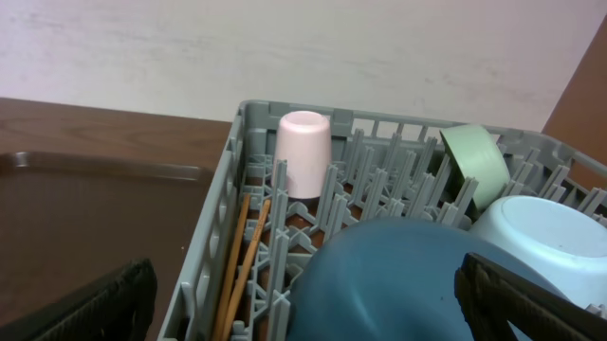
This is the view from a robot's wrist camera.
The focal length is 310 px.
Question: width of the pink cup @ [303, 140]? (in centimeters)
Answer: 6.4 cm

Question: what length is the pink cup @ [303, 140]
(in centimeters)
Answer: 10.1 cm

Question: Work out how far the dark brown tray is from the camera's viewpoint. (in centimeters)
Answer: 32.4 cm

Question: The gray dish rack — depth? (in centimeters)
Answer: 46.2 cm

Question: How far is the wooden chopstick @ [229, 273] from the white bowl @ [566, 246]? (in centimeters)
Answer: 28.0 cm

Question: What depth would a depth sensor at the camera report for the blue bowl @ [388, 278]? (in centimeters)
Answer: 19.5 cm

